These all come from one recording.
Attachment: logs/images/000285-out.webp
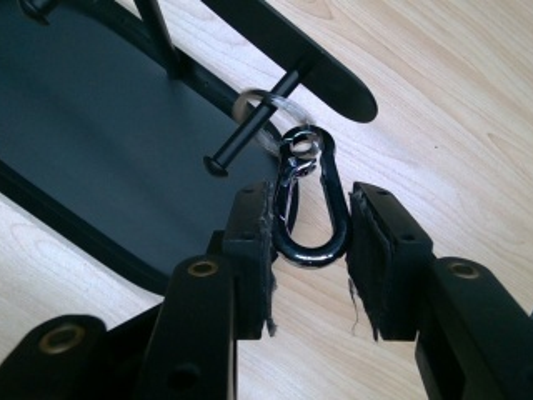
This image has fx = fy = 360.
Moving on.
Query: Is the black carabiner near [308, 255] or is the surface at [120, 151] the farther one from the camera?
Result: the surface at [120, 151]
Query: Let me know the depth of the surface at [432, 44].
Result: 12.6 inches
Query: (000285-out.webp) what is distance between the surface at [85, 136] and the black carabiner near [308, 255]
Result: 10.1 inches
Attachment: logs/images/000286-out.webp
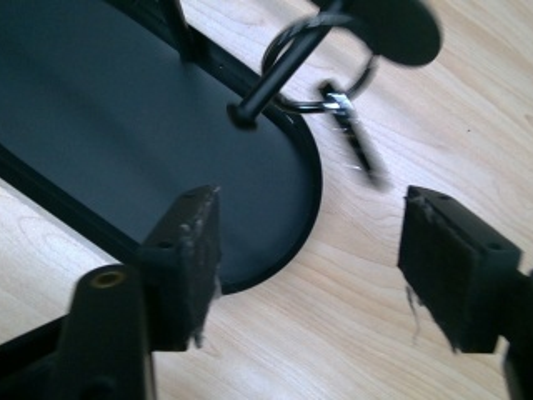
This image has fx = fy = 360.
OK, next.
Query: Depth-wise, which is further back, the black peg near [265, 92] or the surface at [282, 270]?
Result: the surface at [282, 270]
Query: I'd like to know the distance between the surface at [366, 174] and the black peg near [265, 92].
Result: 8.4 inches
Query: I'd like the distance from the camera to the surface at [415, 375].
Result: 10.9 inches
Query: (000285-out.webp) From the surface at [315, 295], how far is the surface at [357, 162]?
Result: 4.6 inches
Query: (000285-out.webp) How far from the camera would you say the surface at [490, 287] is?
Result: 2.5 inches
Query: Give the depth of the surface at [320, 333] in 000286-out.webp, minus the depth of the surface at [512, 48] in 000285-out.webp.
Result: -2.1 inches
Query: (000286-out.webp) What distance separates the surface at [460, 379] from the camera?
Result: 11.0 inches
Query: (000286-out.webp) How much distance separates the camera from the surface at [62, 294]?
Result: 10.4 inches
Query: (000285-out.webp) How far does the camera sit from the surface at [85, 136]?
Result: 11.3 inches
